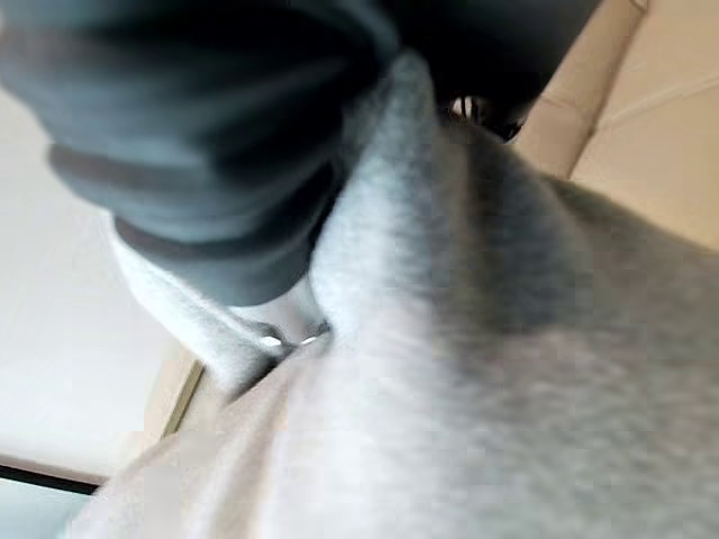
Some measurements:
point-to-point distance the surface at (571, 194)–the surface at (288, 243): 5.5 cm.
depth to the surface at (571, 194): 6.9 cm.
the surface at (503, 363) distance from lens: 6.1 cm.
